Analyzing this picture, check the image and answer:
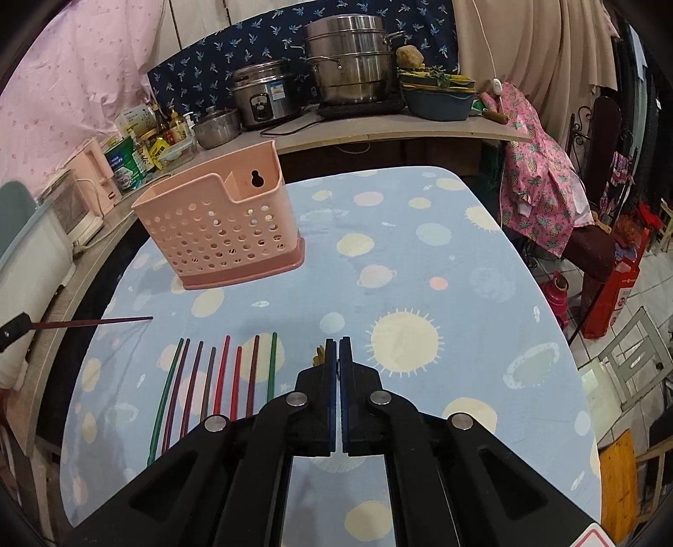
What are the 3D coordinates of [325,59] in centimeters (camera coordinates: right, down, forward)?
(-3.9, -67.2, 57.2)

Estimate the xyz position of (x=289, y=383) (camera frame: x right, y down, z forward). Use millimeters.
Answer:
(-43, 90, 219)

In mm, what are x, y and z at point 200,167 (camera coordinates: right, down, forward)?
(-170, -142, 268)

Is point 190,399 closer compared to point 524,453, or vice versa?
point 524,453

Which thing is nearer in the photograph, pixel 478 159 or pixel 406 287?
pixel 406 287

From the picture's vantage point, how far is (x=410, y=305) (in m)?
0.252

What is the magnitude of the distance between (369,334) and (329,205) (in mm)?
242

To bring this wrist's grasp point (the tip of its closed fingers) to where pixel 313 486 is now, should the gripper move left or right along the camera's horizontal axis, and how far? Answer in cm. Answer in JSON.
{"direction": "left", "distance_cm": 2.0}

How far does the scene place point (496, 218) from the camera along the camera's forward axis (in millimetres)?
817

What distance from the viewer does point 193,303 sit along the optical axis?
30.9 centimetres

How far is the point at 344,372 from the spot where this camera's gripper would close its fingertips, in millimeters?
35

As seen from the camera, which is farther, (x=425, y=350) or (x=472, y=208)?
(x=472, y=208)

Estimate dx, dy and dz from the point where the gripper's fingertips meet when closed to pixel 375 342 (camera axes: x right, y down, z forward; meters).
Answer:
(0.033, 0.018, 0.103)

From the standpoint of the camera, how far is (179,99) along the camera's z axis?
871 millimetres

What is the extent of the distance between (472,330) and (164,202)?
0.343 m

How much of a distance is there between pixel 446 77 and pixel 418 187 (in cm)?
43.8

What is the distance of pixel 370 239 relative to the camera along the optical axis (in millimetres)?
330

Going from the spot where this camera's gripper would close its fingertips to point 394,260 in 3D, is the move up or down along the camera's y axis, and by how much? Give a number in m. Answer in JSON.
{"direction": "up", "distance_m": 0.063}

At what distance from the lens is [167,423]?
199 mm

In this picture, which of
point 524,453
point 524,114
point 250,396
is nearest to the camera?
point 524,453

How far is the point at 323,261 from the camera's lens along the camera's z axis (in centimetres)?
31.8

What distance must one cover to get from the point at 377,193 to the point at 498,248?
0.698 ft

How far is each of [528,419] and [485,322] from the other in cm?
10.4

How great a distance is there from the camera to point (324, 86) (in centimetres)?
66.8

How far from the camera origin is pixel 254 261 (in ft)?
0.999

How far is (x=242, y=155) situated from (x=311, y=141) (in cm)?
38.4

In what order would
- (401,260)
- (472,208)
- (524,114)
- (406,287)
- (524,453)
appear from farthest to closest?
(524,114) → (472,208) → (401,260) → (406,287) → (524,453)
